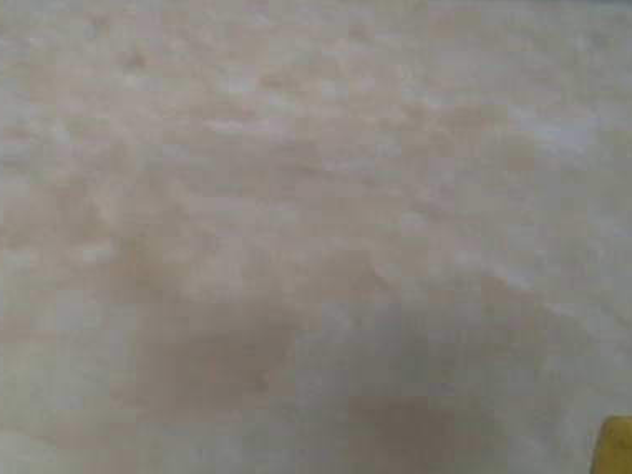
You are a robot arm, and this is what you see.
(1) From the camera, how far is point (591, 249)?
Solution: Approximately 11.5 inches
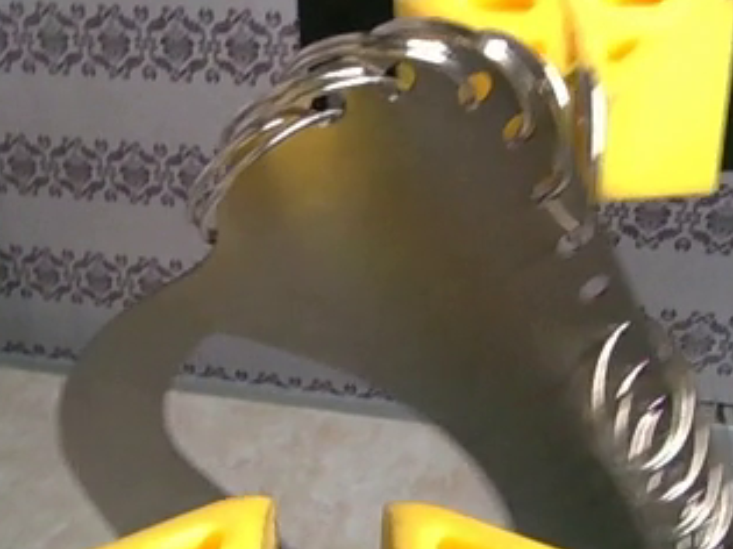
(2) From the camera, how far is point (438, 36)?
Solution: Approximately 4.0 inches
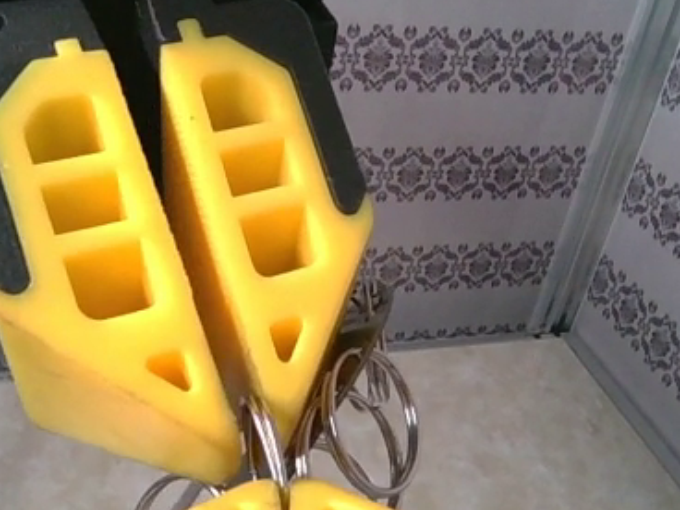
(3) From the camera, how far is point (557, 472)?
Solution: Approximately 29.9 inches
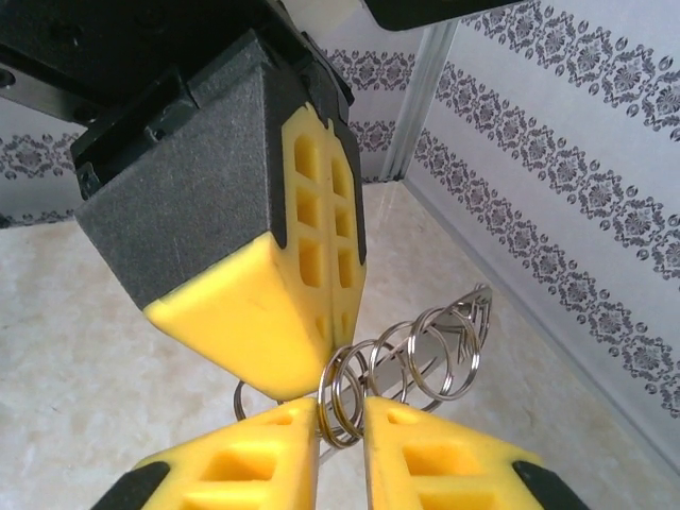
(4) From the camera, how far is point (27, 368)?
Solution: Approximately 17.8 inches
